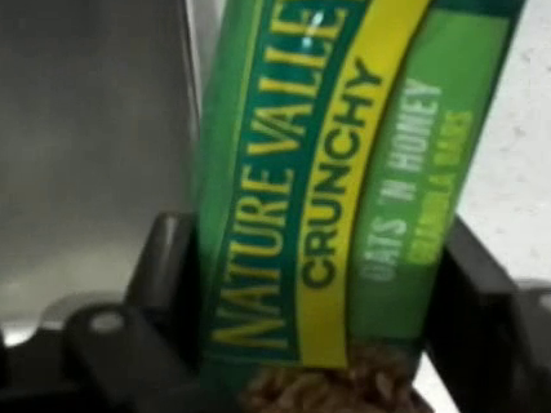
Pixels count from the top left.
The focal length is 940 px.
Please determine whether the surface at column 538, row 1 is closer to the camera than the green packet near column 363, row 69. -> No.
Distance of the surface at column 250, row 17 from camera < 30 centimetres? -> Yes.
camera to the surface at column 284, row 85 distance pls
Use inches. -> About 5.1 inches.
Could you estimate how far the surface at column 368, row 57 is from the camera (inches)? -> Its depth is about 5.0 inches.
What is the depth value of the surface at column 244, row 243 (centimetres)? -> About 14.0 centimetres.
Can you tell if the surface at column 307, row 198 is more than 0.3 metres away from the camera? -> No.
